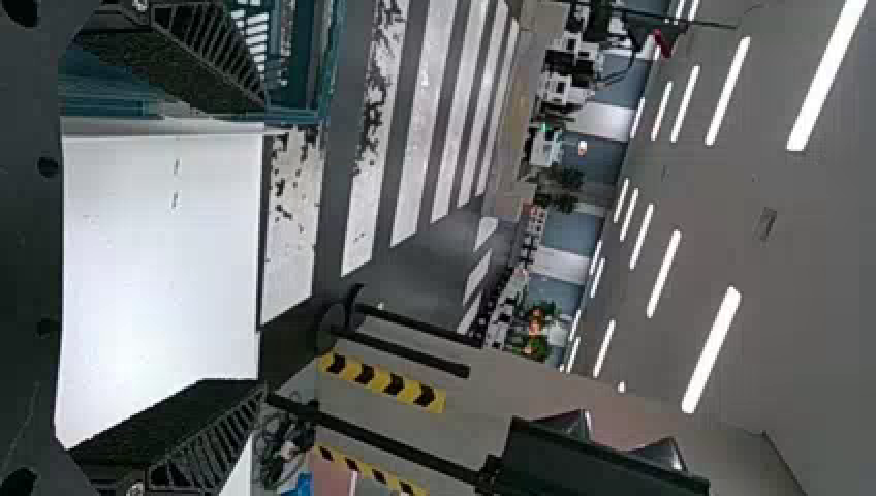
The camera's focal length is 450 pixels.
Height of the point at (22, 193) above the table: 265 millimetres.
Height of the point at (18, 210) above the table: 266 millimetres.
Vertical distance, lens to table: 395 millimetres.
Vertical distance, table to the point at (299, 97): 136 millimetres.
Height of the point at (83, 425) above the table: 0 millimetres.
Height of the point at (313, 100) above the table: 147 millimetres.
